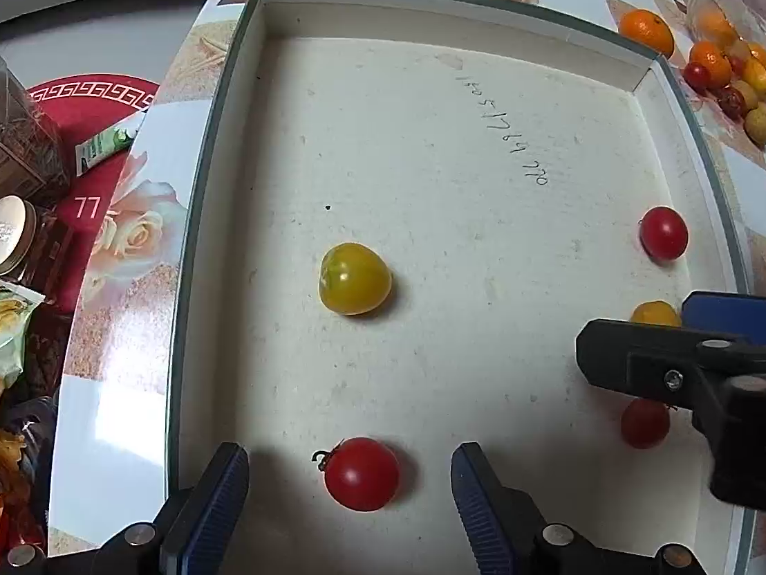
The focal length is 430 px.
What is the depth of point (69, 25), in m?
0.599
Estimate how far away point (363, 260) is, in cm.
12.5
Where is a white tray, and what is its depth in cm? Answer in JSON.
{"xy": [350, 125], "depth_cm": 15.5}
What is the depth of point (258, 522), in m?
0.129
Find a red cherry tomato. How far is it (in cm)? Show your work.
Position in the image: (362, 468)
Edge pixels: (327, 489), (396, 460)
Size in pixels = √((396 - 327)² + (489 - 460)²) = 75 px
Actual size ≈ 2.1 cm
Depth = focal length × actual size / size in pixels = 430 × 2.1 / 75 = 12.0 cm
